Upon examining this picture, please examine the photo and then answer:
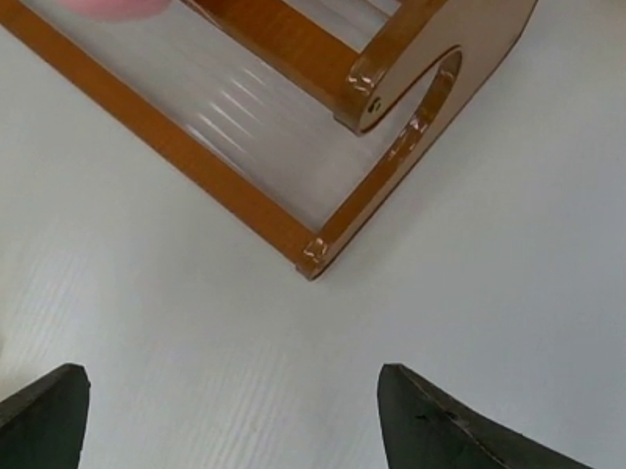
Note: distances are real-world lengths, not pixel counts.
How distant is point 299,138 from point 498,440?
302mm

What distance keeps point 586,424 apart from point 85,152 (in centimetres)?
33.9

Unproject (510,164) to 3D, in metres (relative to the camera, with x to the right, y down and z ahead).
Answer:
(0.113, -0.039, 0.373)

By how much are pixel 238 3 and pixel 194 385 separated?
217mm

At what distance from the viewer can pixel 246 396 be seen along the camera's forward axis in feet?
1.149

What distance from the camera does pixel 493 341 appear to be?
34.9 centimetres

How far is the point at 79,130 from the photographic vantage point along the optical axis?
39.9 centimetres

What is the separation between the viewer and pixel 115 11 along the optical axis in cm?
18.5

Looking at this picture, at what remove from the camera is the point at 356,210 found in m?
0.333

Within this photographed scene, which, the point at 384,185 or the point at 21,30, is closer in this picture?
the point at 384,185

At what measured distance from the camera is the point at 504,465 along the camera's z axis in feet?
0.287

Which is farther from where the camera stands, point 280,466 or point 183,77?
point 183,77

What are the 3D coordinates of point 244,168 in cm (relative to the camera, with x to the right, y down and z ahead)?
(-4.3, -4.1, 38.2)

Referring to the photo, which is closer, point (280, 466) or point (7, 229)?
point (280, 466)

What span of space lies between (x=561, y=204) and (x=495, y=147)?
0.049m

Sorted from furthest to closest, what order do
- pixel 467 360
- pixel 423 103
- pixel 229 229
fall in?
pixel 229 229, pixel 467 360, pixel 423 103

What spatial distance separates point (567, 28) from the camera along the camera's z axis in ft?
1.278

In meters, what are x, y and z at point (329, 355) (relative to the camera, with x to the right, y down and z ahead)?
(0.009, 0.070, 0.353)

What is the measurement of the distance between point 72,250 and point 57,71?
11.7cm

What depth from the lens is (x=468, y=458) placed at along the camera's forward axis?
92 millimetres

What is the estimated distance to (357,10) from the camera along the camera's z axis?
40.0 centimetres

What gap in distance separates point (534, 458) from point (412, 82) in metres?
0.177

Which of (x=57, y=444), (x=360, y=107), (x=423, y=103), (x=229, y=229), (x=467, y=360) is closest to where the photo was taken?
(x=57, y=444)
